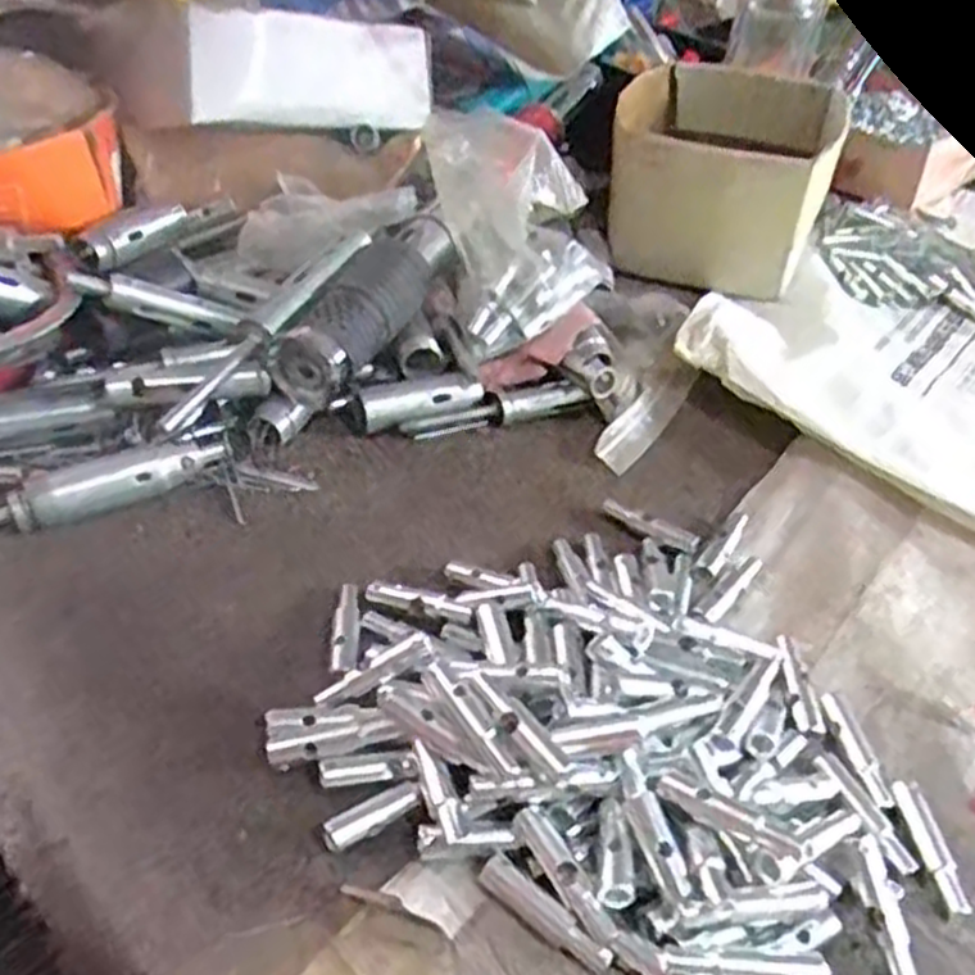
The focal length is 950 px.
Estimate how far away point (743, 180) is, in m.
0.642
